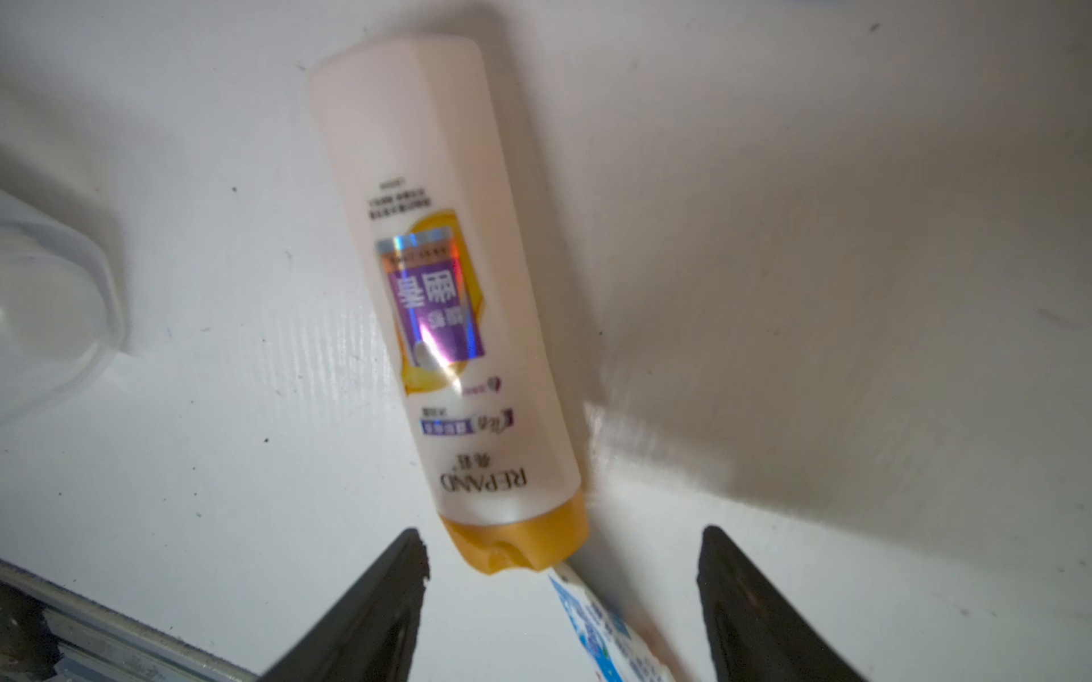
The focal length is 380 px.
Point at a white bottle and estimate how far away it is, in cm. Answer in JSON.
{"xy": [400, 95], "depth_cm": 7.5}
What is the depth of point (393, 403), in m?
0.123
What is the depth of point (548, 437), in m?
0.096
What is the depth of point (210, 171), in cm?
10.8
